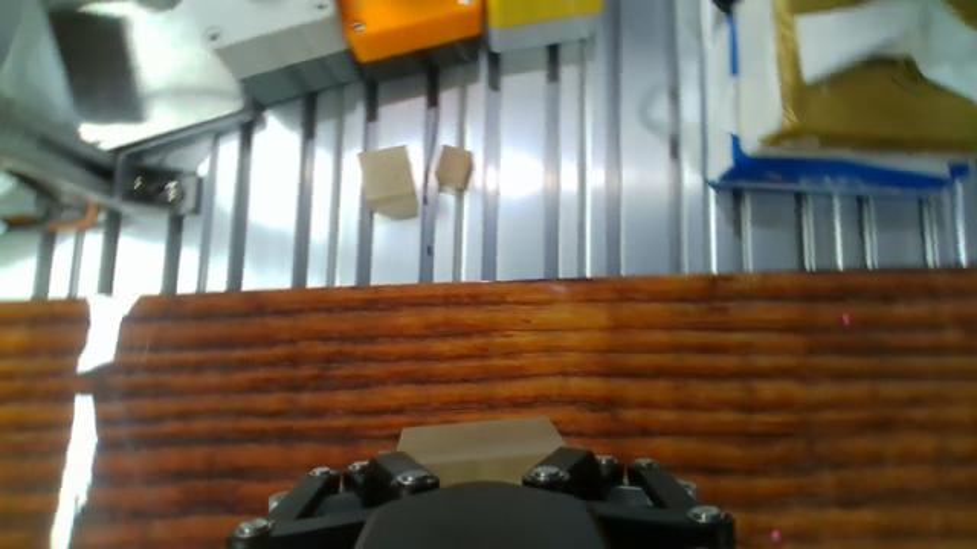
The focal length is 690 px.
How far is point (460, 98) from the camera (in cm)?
45.6
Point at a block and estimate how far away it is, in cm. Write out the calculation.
Pixel: (385, 165)
Opposite edges: (383, 150), (393, 217)
Span in the image = √((393 − 383)² + (217 − 150)²) = 68 px
Actual span ≈ 4.2 cm
Distance = focal length × actual span ÷ span in the image = 690 × 4.2 ÷ 68 = 42.6 cm
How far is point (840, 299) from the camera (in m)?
0.435
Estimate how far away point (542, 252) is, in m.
0.440
